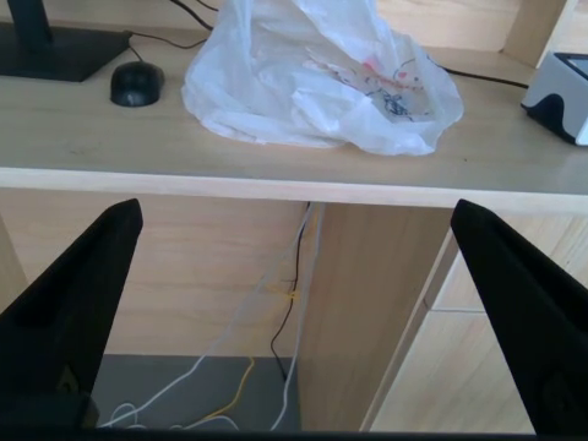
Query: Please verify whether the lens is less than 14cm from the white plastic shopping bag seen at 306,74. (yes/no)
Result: no
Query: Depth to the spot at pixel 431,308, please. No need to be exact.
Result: 43cm
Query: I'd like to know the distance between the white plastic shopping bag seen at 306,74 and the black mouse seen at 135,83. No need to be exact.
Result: 20cm
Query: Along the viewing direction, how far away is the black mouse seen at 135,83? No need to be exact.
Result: 41cm
